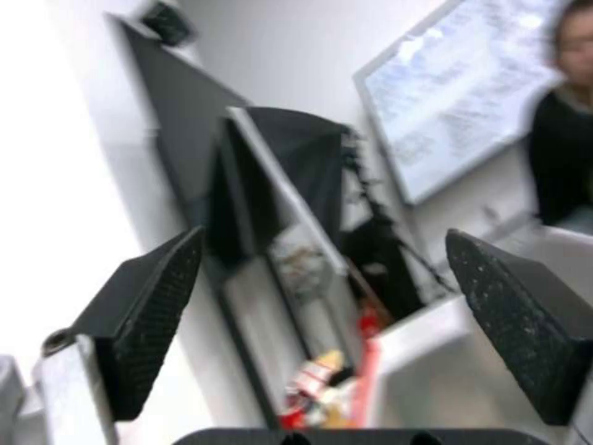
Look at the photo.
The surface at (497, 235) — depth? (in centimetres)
235.0 centimetres.
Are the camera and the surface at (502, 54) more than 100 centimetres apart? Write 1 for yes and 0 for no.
1
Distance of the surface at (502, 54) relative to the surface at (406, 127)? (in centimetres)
72.6 centimetres.
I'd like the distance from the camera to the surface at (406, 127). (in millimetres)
2191 millimetres.
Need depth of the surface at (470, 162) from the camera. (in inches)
84.4 inches.
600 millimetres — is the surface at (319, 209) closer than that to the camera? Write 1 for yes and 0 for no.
0
